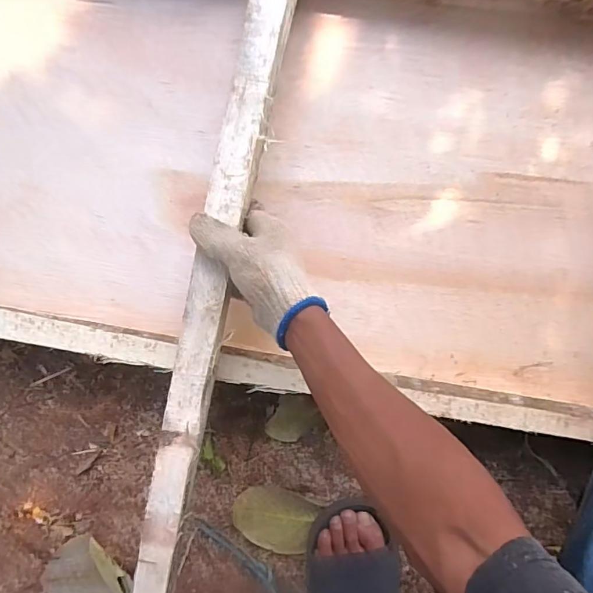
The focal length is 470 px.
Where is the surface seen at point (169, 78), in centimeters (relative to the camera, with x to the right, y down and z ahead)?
(-15.4, -25.0, 58.3)

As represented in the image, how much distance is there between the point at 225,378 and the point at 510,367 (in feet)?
1.09

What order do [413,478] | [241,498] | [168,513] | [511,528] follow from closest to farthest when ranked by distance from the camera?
[511,528] < [413,478] < [168,513] < [241,498]

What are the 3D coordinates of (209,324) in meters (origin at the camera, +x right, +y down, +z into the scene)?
(-0.086, 0.030, 0.446)

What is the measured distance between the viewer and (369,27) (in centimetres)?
59.1

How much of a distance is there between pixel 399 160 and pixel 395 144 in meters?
0.02

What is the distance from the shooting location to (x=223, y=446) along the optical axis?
0.56 metres

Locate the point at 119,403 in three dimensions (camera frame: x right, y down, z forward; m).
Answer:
(-0.228, 0.139, 0.563)

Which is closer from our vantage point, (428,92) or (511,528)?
(511,528)

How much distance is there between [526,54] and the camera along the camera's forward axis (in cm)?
59.1

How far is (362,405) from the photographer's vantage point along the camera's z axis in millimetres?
352

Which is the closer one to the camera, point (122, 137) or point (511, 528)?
point (511, 528)

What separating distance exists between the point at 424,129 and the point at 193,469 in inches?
18.21

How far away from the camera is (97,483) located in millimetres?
550

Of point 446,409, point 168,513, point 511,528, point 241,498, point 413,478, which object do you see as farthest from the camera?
point 241,498

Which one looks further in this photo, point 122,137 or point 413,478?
point 122,137

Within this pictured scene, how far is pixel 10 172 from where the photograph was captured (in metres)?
0.57

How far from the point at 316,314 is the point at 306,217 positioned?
20.5 cm

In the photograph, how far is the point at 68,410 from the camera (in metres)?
0.56

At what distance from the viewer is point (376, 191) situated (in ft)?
1.91

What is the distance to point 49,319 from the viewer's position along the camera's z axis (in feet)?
1.62

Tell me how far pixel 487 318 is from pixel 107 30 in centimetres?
55.6

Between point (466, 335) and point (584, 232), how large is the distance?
0.18 metres
